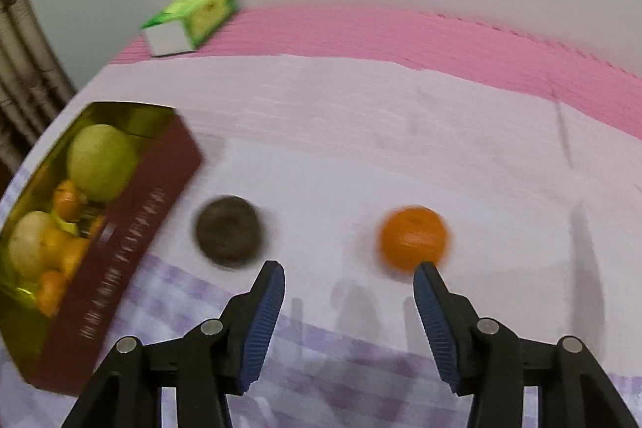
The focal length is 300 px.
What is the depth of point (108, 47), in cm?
54.3
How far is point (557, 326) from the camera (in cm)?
13.1
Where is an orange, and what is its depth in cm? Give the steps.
Pixel: (414, 235)
Opposite edges: (379, 250), (445, 226)
Size in pixels = sqrt((445 - 379)**2 + (250 - 226)**2) = 70 px
Real size ~ 3.5 cm
Depth = focal length * real size / size in pixels = 300 * 3.5 / 70 = 15.0 cm
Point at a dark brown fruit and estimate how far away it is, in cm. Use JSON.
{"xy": [227, 228], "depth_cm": 15.9}
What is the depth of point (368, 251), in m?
0.170
